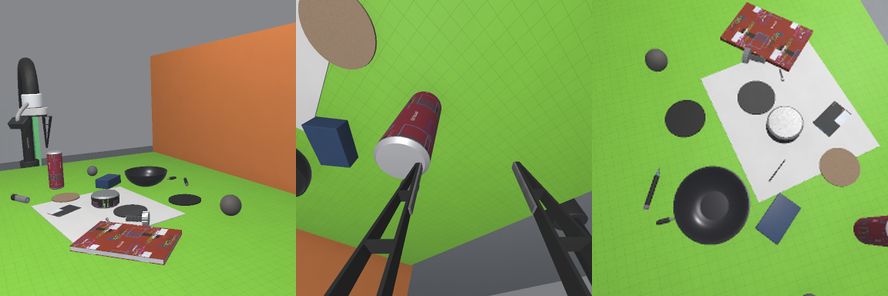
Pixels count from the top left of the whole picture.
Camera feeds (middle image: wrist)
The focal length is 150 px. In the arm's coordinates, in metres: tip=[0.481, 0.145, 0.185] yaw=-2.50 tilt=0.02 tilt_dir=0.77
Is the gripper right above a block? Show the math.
Block: pixel (331, 141)
Where the gripper would land: (462, 100)
Gap right in the picture ≈ -0.222 m
Gap up in the picture ≈ -0.060 m
Picture right, in the arm's axes = (cos(yaw), sin(yaw)) = (cos(-2.50), sin(-2.50)) = (-0.801, -0.598)
Picture up, in the arm's axes = (-sin(yaw), cos(yaw)) = (0.598, -0.801)
Move = gap right × picture right + gap up × picture up = -0.222 × (-0.801, -0.598) + (-0.060) × (0.598, -0.801) = (0.142, 0.181) m
Target = tip + move = (0.481, 0.145) + (0.142, 0.181) = (0.623, 0.326) m
Length of the move = √(0.142² + 0.181²) = 0.230 m
Lined up (within 0.02 m)? 0.230 ≥ 0.02, so no
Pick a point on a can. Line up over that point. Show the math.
Can: pixel (410, 136)
Where the gripper would land: (462, 100)
Gap right in the picture ≈ -0.049 m
Gap up in the picture ≈ 0.014 m (measured in the arm's xy plane; from this camera angle, the point appears below the landing spot)
Picture right, in the arm's axes = (cos(yaw), sin(yaw)) = (cos(-2.50), sin(-2.50)) = (-0.801, -0.598)
Picture up, in the arm's axes = (-sin(yaw), cos(yaw)) = (0.598, -0.801)
Move = gap right × picture right + gap up × picture up = -0.049 × (-0.801, -0.598) + 0.014 × (0.598, -0.801) = (0.048, 0.018) m
Target = tip + move = (0.481, 0.145) + (0.048, 0.018) = (0.529, 0.163) m
Length of the move = √(0.048² + 0.018²) = 0.051 m
Lined up to begin with (within 0.02 m)? 0.051 ≥ 0.02, so no
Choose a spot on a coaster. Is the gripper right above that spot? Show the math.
Coaster: pixel (337, 25)
Where the gripper would land: (462, 100)
Gap right in the picture ≈ -0.158 m
Gap up in the picture ≈ 0.101 m
Picture right, in the arm's axes = (cos(yaw), sin(yaw)) = (cos(-2.50), sin(-2.50)) = (-0.801, -0.598)
Picture up, in the arm's axes = (-sin(yaw), cos(yaw)) = (0.598, -0.801)
Move = gap right × picture right + gap up × picture up = -0.158 × (-0.801, -0.598) + 0.101 × (0.598, -0.801) = (0.187, 0.014) m
Target = tip + move = (0.481, 0.145) + (0.187, 0.014) = (0.668, 0.159) m
Length of the move = √(0.187² + 0.014²) = 0.188 m
Lined up (within 0.02 m)? 0.188 ≥ 0.02, so no
